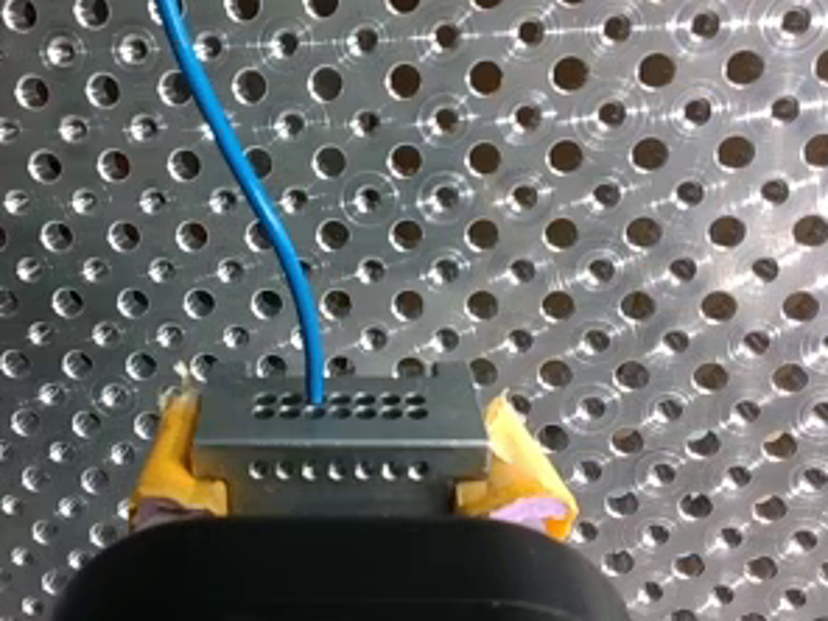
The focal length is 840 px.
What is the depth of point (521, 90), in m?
0.210
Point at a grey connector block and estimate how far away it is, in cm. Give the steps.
Location: (367, 454)
Endpoints: (197, 439), (485, 439)
Span in the image = 485 - 197 = 288 px
Actual span ≈ 4.3 cm
Depth = focal length * actual span / span in the image = 840 * 4.3 / 288 = 12.5 cm
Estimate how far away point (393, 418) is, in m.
0.131
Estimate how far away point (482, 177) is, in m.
0.219
